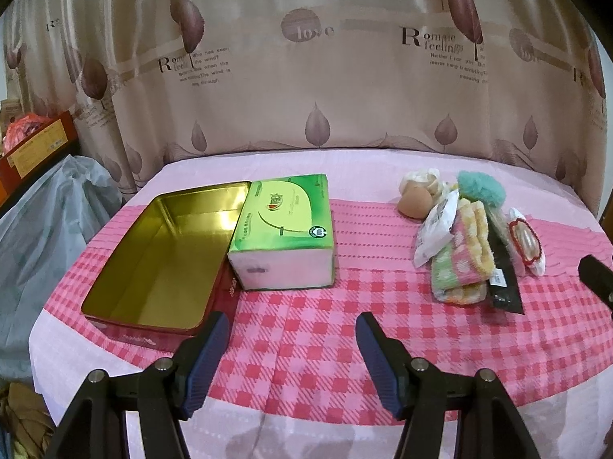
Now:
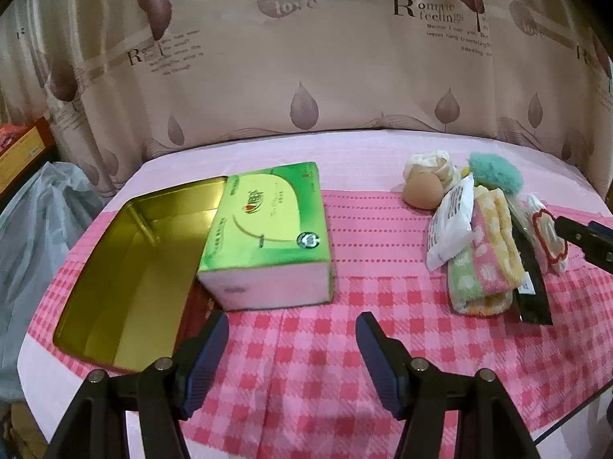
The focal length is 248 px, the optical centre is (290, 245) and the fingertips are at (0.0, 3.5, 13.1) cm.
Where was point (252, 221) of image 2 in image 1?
[274, 216]
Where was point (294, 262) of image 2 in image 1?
[306, 247]
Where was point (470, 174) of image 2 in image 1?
[456, 189]
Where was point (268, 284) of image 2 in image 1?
[284, 266]
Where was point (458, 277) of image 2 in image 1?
[438, 270]
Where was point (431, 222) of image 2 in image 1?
[420, 228]
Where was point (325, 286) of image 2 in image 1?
[328, 272]
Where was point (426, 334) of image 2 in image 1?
[410, 315]
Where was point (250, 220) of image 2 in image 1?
[272, 215]
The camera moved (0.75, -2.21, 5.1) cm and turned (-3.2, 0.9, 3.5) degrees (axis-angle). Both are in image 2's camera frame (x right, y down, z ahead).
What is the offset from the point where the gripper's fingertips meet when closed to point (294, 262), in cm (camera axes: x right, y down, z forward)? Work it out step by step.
Match in image 1: (306, 247)
Lens distortion: small
Without the rotation = (306, 247) rotated by (3.2, -0.9, -3.5) degrees = (302, 232)
Parallax in y = 232 - 262 = -30 px
Pixels from centre = 232 - 245 = -13 px
Depth = (focal length · move down - pixels from centre · move ahead) / parallax = (248 · (-2.21) - (-13) · 5.1) / (-30) = (-548.08 - (-66.3)) / (-30) = -481.78 / (-30) = 16.1 cm
Right of the camera = (x - centre x) · depth / focal length = (294 - 290) · 16.1 / 248 = 0.3 cm
Down from the camera = (y - centre y) · depth / focal length = (262 - 245) · 16.1 / 248 = 1.1 cm
Offset = (right, down, depth) - fingertips = (0.3, 1.1, 16.1) - (0.0, 3.5, 13.1) = (0.3, -2.4, 3.0) cm
Would closing now pinch that exact spot? no
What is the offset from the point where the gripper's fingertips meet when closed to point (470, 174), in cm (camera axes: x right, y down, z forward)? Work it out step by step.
Match in image 1: (456, 189)
Lens distortion: too large to triangulate
Depth ≈ 21.4 cm
Right of the camera ≈ 20.1 cm
Down from the camera ≈ -8.0 cm
Offset = (right, down, depth) - fingertips = (20.1, -8.0, 21.4) - (0.0, 3.5, 13.1) = (20.1, -11.5, 8.3) cm
Would closing now pinch that exact spot? no
